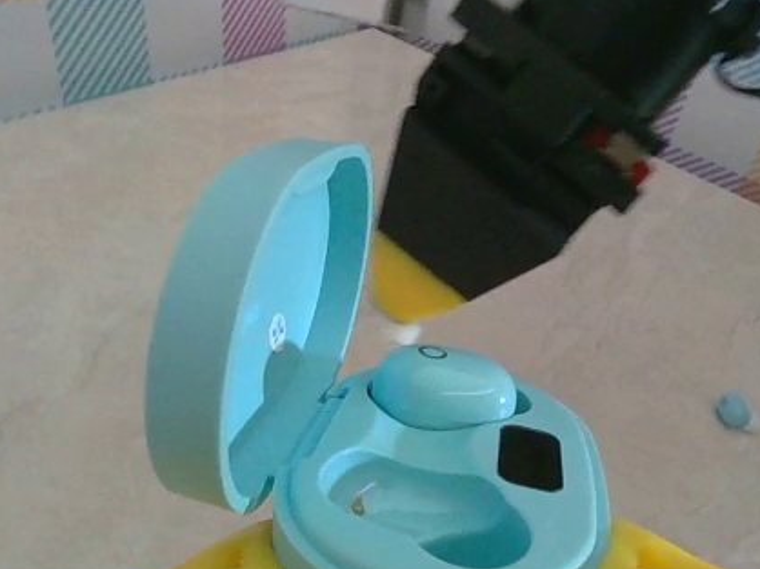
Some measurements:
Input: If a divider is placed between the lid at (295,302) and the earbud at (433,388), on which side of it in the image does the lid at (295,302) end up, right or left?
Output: Left
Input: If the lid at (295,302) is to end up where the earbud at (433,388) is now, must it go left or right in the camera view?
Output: Right
